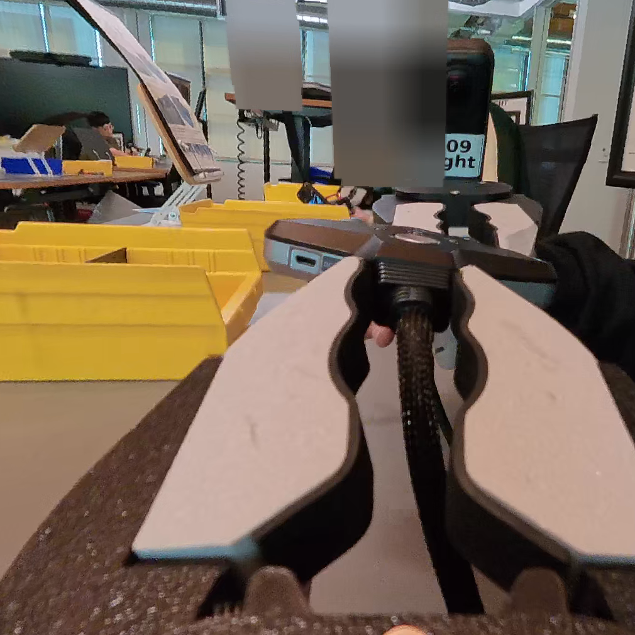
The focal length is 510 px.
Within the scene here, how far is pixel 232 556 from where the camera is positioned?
0.065 m

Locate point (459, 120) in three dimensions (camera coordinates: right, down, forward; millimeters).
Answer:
(90, -122, 301)

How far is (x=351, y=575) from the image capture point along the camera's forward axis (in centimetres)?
24.3

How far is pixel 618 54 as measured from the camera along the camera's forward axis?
3.434m

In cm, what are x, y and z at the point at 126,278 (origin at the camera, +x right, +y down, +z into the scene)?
(-14.0, -3.0, 42.3)

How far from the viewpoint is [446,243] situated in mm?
147

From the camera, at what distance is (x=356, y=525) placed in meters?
0.078

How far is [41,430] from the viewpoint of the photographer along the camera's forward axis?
392mm

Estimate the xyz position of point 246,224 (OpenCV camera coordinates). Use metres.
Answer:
(-0.104, -0.152, 0.861)

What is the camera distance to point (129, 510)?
7.3 cm

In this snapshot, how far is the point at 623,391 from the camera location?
78 mm

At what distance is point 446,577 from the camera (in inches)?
4.13

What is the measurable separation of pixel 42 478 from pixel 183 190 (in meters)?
1.145
